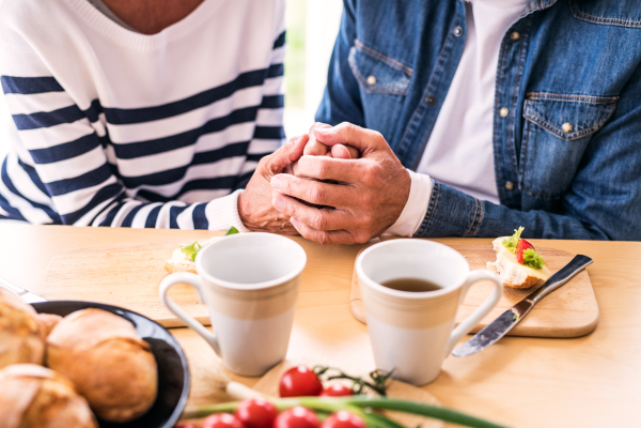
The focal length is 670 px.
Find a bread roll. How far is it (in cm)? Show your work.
Pixel: (105, 363)
Endpoints: (62, 319), (147, 409)
Size in pixels = sqrt((147 - 62)^2 + (409 - 319)^2) = 124 px
Real size ≈ 8.4 cm
Distance = focal length * real size / size in pixels = 670 * 8.4 / 124 = 45.4 cm
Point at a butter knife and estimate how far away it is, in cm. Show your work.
Pixel: (520, 309)
Endpoints: (454, 355), (589, 257)
Size in pixels = sqrt((589 - 454)^2 + (355 - 257)^2) = 167 px
Real size ≈ 14.7 cm
Distance = focal length * real size / size in pixels = 670 * 14.7 / 167 = 59.0 cm
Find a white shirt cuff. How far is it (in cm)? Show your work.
Pixel: (413, 205)
Endpoints: (401, 235), (426, 174)
Size in pixels = sqrt((426 - 401)^2 + (235 - 174)^2) = 66 px
Real size ≈ 7.5 cm
Distance = focal length * real size / size in pixels = 670 * 7.5 / 66 = 76.1 cm
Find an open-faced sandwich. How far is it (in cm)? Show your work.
Pixel: (189, 255)
Endpoints: (166, 270), (234, 227)
Size in pixels = sqrt((234 - 166)^2 + (270 - 227)^2) = 80 px
Real size ≈ 8.0 cm
Distance = focal length * real size / size in pixels = 670 * 8.0 / 80 = 67.0 cm
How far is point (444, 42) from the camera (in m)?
0.927
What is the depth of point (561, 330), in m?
0.585
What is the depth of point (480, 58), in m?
0.907
